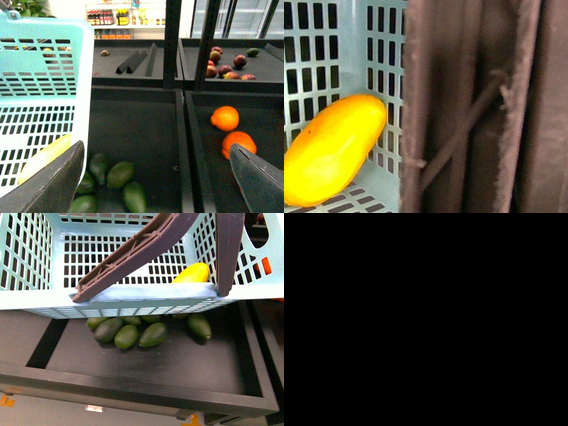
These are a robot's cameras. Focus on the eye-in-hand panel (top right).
depth from camera for the smooth yellow-orange oval mango at column 332, row 147
a) 111.8 cm
b) 219.0 cm
c) 57.1 cm
d) 29.1 cm
d
What's the camera depth reading for point column 330, row 63?
a) 70.2 cm
b) 33.1 cm
b
In three-dimensional space, how far apart are the smooth yellow-orange oval mango at column 332, row 147 and point column 367, row 111?
a) 2.6 cm
b) 1.7 cm
c) 6.3 cm
d) 4.1 cm
d
What depth does the camera see point column 349, row 195 at?
a) 16.0 cm
b) 32.3 cm
b
So how far away from us is point column 352, row 36 in this picture?
a) 219.2 cm
b) 62.3 cm
c) 33.2 cm
d) 116.8 cm
c
Depth of point column 391, row 103 from the viewer?
a) 20.0 cm
b) 12.6 cm
c) 31.6 cm
c
